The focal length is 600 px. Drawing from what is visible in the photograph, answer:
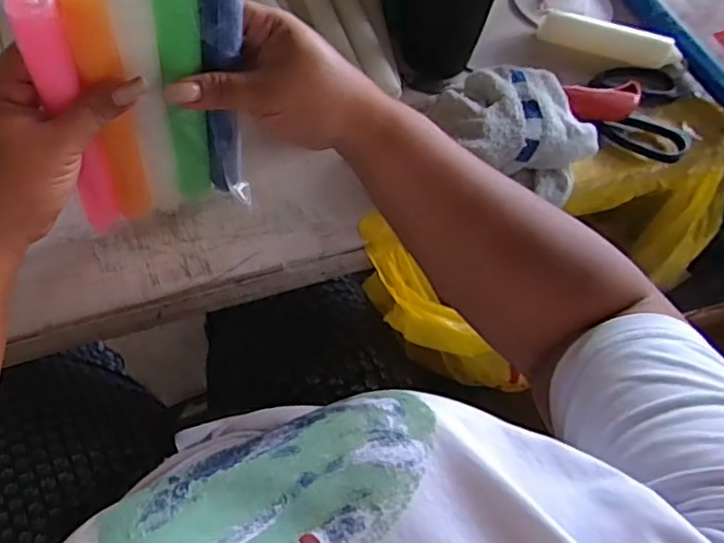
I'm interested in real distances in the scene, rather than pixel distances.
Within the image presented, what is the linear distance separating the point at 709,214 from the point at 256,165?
1.365 ft

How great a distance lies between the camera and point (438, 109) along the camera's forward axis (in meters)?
0.488

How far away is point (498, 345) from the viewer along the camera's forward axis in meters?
0.411

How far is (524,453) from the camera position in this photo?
0.292m

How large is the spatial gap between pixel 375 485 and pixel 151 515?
0.099 m

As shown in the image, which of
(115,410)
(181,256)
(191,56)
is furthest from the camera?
(115,410)

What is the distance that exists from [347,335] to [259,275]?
0.501 feet

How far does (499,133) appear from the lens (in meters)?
0.474

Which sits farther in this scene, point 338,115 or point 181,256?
point 181,256

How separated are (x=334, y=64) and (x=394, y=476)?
207 millimetres

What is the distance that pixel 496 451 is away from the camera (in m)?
0.288

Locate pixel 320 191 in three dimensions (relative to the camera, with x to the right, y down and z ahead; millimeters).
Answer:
(-35, -63, 466)

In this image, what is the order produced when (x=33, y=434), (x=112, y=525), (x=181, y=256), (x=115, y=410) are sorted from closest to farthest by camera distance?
(x=112, y=525), (x=181, y=256), (x=33, y=434), (x=115, y=410)

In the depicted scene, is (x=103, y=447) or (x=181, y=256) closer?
(x=181, y=256)

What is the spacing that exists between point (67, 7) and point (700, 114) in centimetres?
55.9

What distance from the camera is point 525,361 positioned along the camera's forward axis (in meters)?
0.406

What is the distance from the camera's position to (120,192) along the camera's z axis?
37.4 centimetres

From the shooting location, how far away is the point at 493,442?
29.6 centimetres

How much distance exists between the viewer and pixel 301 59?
0.314 meters

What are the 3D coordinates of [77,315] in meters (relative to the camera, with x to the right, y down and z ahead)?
(-0.197, 0.031, 0.389)

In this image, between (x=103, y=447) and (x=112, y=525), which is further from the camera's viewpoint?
(x=103, y=447)

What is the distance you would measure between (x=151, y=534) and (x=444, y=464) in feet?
0.415

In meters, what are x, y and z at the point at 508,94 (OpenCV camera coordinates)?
(0.109, -0.140, 0.485)
